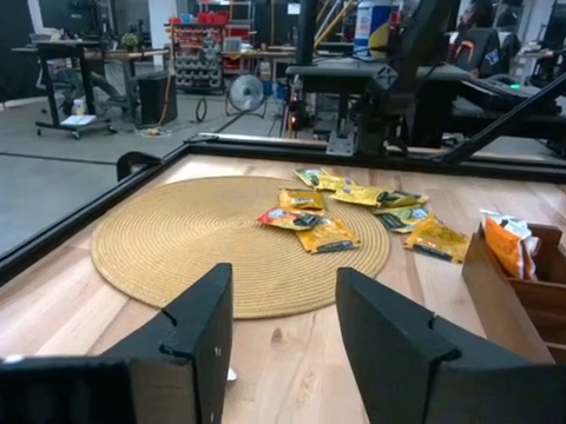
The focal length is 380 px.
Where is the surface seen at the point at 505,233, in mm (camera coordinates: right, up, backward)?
(190, -19, -341)

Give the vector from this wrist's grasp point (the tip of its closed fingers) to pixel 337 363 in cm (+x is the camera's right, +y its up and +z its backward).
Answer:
(3.8, -9.2, -17.5)

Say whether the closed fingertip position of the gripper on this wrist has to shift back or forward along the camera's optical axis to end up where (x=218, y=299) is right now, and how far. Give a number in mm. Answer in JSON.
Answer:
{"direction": "back", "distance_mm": 29}

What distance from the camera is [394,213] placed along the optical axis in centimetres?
51.4

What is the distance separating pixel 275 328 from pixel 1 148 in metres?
3.25

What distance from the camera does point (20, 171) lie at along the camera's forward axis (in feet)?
7.77

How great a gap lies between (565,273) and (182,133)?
3.04 metres

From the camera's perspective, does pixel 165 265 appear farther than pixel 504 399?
Yes

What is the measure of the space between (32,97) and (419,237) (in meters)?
4.44

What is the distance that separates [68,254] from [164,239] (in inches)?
4.00

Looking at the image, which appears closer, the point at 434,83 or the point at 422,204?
the point at 422,204

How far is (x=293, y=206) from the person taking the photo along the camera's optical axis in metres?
0.51

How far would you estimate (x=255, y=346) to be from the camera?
0.30m

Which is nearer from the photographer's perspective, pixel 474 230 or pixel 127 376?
pixel 127 376

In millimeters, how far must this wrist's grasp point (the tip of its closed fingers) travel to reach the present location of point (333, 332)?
225

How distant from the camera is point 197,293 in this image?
84mm

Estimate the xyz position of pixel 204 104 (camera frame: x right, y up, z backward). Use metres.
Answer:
(-0.771, 1.051, -3.681)

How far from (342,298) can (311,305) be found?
0.825ft

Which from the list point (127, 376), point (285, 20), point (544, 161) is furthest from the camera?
point (285, 20)

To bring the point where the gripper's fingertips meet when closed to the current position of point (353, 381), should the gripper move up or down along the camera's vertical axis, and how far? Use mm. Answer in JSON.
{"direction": "down", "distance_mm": 101}

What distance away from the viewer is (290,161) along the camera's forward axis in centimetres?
69.2

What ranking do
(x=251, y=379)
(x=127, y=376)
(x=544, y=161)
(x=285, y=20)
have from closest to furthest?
(x=127, y=376), (x=251, y=379), (x=544, y=161), (x=285, y=20)

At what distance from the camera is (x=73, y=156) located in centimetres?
261.3

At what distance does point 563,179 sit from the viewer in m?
0.66

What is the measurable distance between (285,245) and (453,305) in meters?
0.18

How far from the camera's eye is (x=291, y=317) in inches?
13.01

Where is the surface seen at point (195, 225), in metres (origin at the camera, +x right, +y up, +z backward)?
(-0.108, -0.017, -0.460)
